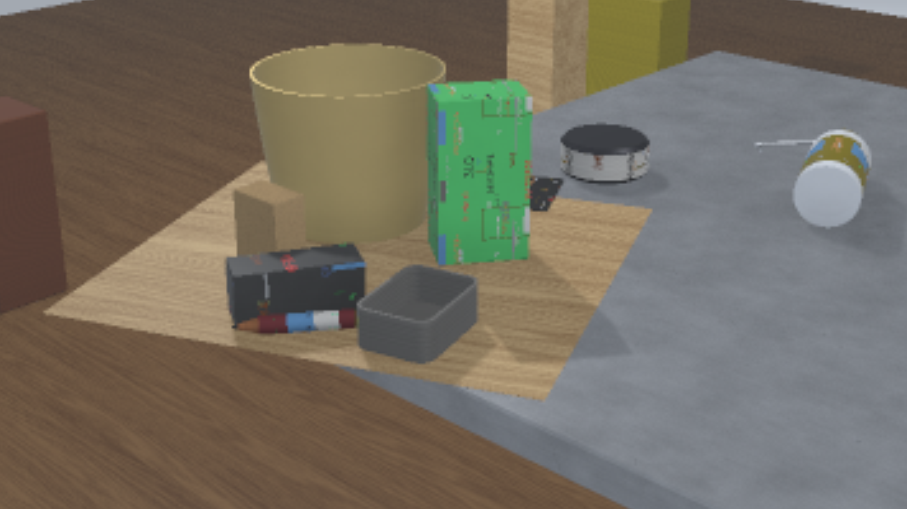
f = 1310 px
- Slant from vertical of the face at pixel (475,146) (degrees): 0
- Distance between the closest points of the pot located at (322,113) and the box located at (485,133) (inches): 0.3
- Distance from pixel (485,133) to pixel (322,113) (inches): 5.2
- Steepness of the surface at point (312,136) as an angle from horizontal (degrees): 83
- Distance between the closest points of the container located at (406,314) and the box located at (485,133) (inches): 2.7
